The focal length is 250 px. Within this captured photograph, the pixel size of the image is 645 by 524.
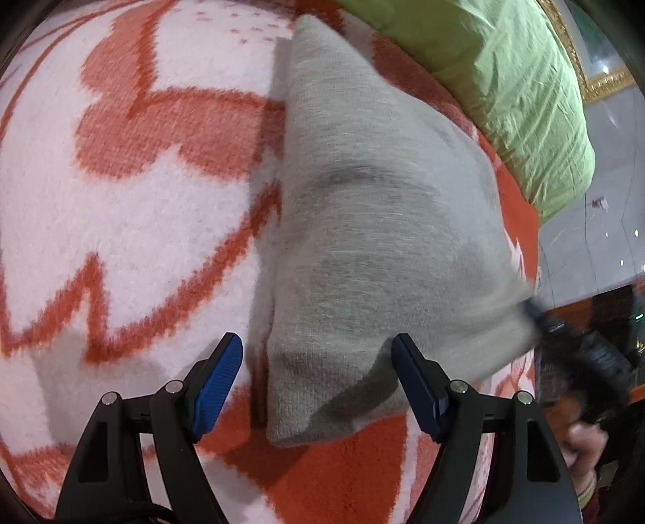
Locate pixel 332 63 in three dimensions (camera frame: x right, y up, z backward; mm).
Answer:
(11, 153, -136)

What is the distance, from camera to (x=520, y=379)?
0.346m

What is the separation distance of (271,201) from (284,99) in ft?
0.284

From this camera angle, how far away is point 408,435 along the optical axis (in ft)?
0.562

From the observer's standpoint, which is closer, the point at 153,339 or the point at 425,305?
the point at 153,339

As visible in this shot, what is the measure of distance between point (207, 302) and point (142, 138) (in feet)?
0.333

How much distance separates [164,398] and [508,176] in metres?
0.604

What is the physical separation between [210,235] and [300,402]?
0.094m

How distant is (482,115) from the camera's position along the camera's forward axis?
0.267 metres

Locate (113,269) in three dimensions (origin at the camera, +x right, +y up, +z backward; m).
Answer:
(-0.096, 0.001, -0.087)

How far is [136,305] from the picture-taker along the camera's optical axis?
0.304 feet

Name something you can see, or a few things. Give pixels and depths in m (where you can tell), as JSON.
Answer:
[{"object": "small grey knit garment", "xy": [375, 226], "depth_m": 0.121}, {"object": "light green pillow", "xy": [504, 81]}]

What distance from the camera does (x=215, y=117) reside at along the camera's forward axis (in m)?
0.123

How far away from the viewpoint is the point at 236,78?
13.0 cm

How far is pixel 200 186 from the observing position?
11.8 cm

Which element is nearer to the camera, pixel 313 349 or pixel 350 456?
pixel 313 349

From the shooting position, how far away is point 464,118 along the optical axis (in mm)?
277
